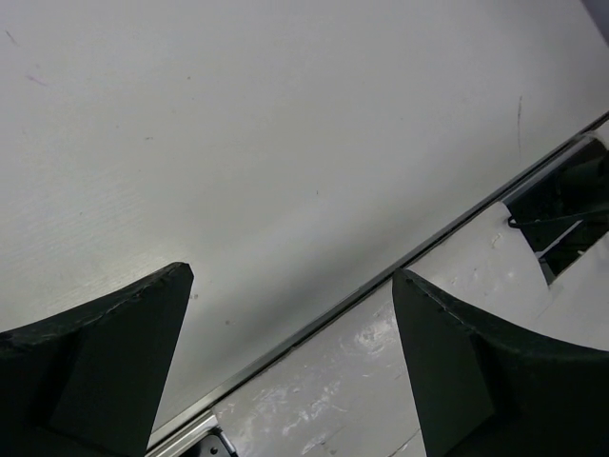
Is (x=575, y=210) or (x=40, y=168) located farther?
(x=575, y=210)

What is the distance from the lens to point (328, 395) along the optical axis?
0.367 m

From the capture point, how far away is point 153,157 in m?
0.362

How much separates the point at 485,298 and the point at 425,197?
137 mm

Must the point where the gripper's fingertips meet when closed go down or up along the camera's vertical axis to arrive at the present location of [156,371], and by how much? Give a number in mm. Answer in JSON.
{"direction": "down", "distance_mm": 28}

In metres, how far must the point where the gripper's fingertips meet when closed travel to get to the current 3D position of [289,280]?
0.232

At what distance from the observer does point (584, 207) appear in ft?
1.486

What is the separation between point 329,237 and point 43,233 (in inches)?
10.51

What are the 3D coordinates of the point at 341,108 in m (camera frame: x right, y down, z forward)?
(0.042, -0.142, 0.427)

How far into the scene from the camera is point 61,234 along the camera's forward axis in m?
0.330

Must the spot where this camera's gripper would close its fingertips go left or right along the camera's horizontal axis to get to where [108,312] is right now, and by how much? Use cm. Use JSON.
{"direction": "left", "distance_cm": 4.3}

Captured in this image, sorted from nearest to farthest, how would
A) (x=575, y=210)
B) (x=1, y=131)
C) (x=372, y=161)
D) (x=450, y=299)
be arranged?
(x=450, y=299) < (x=1, y=131) < (x=372, y=161) < (x=575, y=210)

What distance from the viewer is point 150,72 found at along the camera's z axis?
0.375 metres

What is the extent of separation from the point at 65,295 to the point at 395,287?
0.998ft

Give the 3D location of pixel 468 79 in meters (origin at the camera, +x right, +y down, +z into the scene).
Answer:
(0.215, -0.199, 0.485)

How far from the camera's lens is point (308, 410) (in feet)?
1.178

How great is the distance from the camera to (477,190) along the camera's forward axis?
460 millimetres

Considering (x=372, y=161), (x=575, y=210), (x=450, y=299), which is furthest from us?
(x=575, y=210)

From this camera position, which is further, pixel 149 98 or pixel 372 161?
pixel 372 161

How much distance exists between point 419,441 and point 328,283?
0.633 ft

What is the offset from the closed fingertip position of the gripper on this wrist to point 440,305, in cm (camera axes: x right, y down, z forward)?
(4.2, 0.3, -5.0)

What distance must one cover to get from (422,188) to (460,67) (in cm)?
18.2

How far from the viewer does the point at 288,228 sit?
387 mm

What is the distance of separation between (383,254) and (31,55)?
15.69 inches

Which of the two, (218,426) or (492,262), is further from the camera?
(492,262)

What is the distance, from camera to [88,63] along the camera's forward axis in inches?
14.18

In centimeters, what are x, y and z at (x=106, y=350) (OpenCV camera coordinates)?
(-4.7, 2.8, 8.9)
